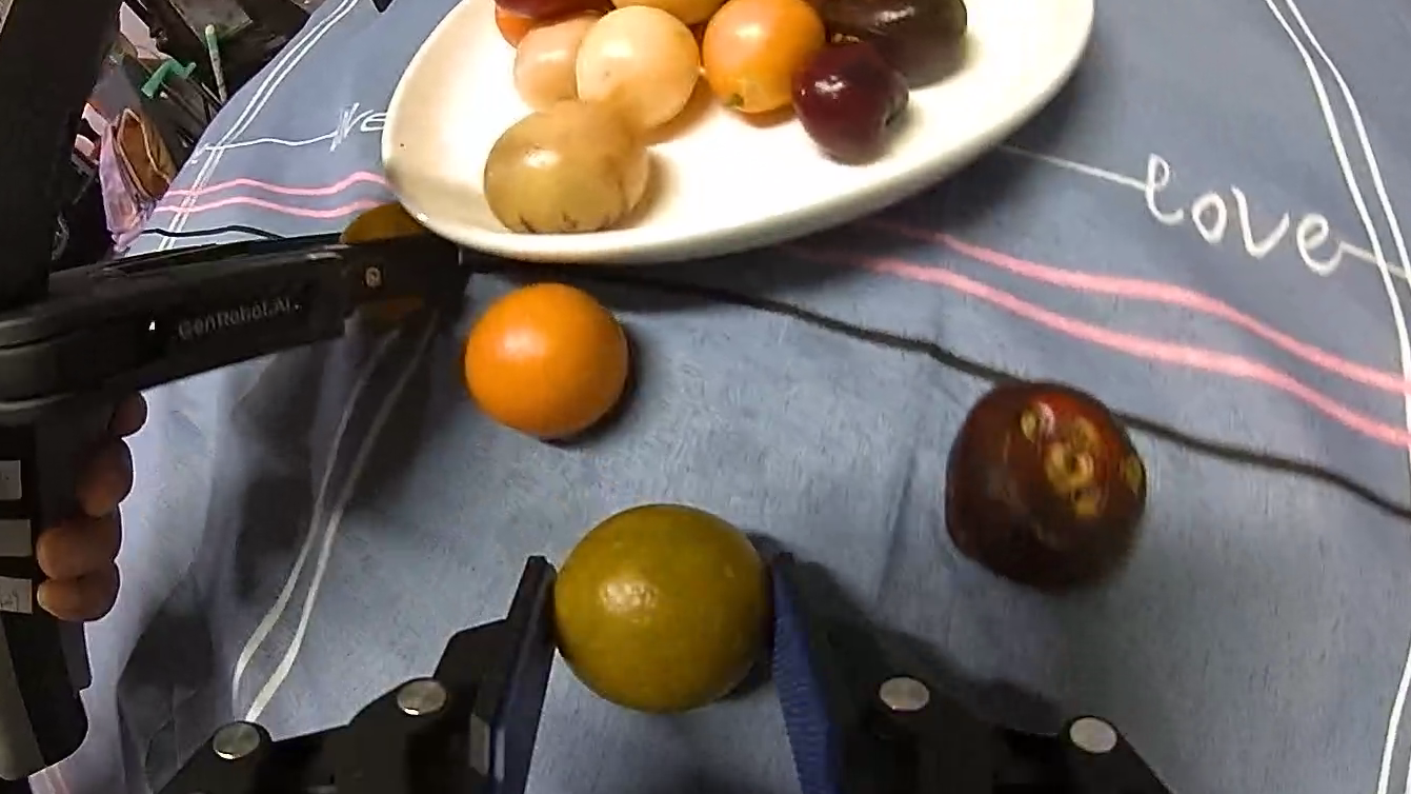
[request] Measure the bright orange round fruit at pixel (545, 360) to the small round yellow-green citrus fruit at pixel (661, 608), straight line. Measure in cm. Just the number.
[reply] 6.6
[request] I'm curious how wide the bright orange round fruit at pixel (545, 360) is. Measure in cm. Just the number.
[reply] 3.8
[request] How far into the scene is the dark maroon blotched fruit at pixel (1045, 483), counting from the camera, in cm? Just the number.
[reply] 9.9
